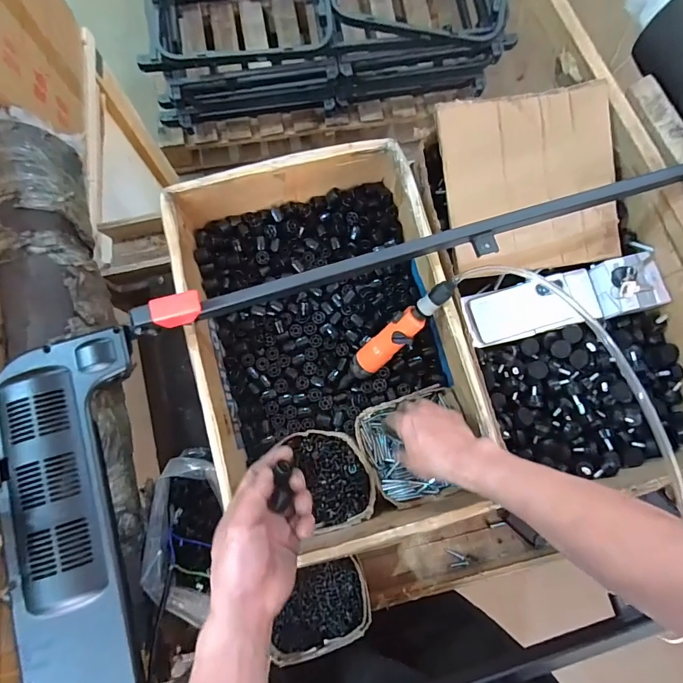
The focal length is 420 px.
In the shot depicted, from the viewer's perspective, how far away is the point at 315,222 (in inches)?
27.04

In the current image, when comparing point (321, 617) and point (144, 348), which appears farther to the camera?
point (144, 348)

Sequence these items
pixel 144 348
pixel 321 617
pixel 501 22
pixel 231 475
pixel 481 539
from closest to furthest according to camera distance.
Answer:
pixel 231 475, pixel 321 617, pixel 481 539, pixel 144 348, pixel 501 22

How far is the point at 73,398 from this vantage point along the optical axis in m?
0.468

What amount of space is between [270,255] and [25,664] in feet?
1.833

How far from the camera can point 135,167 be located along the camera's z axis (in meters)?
1.041

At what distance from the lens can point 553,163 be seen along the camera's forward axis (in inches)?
25.40

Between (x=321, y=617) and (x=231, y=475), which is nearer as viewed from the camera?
(x=231, y=475)

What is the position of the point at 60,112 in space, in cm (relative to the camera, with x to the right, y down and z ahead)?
(-48.0, -39.1, 72.5)

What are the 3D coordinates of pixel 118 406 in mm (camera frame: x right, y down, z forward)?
(-295, 86, 562)

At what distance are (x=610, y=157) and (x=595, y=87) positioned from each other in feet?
0.337

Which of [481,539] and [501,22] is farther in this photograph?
[501,22]

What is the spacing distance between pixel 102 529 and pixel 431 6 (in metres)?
1.863

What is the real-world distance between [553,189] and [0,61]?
31.94 inches

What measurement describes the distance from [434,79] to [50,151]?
1235 millimetres

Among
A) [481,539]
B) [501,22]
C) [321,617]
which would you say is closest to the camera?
[321,617]

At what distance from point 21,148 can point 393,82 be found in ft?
3.759

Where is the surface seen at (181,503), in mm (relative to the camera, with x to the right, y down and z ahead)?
(-232, 235, 617)

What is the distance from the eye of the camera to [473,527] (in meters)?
0.717

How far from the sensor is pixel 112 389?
1.819ft

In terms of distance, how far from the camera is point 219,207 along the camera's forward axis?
681 mm

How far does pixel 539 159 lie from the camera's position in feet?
2.122

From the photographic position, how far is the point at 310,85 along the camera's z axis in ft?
4.119
